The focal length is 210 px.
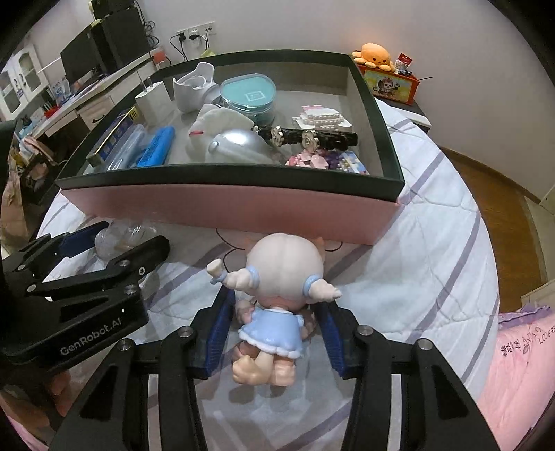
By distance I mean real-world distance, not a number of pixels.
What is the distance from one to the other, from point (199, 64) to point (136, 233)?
210 mm

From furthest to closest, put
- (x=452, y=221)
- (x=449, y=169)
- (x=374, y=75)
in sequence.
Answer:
(x=374, y=75), (x=449, y=169), (x=452, y=221)

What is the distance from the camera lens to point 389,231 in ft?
0.43

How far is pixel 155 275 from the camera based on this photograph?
0.431 feet

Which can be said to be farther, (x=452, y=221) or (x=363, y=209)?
(x=452, y=221)

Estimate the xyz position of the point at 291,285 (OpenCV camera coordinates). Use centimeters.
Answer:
(0.8, 2.1, 9.4)

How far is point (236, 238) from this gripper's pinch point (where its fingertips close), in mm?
45

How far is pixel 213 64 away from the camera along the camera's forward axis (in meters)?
0.22

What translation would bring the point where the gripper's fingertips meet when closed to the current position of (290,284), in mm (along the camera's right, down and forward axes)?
(7, -16, -36)

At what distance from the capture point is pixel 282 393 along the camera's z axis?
3.68 inches

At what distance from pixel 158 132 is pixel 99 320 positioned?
7.92 inches

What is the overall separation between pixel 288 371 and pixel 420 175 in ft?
0.61

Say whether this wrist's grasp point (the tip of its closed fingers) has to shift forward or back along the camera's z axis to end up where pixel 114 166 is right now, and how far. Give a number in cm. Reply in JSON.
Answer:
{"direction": "forward", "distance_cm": 2.4}

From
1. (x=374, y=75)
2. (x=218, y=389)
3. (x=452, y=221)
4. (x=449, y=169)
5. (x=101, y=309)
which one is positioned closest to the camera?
(x=101, y=309)

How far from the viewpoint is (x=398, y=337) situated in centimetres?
10.0

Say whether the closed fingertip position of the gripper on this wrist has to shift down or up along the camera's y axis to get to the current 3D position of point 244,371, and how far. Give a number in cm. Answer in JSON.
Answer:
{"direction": "down", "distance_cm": 1.7}

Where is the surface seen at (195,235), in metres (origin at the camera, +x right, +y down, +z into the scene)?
(-0.054, -0.002, 0.143)

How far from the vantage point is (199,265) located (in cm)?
13.3

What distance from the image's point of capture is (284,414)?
87mm

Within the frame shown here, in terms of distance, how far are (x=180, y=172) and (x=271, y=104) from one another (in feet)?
0.39

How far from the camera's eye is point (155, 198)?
120mm

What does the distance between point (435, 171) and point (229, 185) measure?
19.0 centimetres

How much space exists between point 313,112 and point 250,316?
0.16m

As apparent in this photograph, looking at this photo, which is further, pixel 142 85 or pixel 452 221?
pixel 142 85

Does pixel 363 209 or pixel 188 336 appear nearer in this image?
pixel 188 336

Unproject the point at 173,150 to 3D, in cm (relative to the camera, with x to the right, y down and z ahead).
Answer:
(-10.1, -8.9, 18.7)

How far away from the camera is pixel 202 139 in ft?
0.43
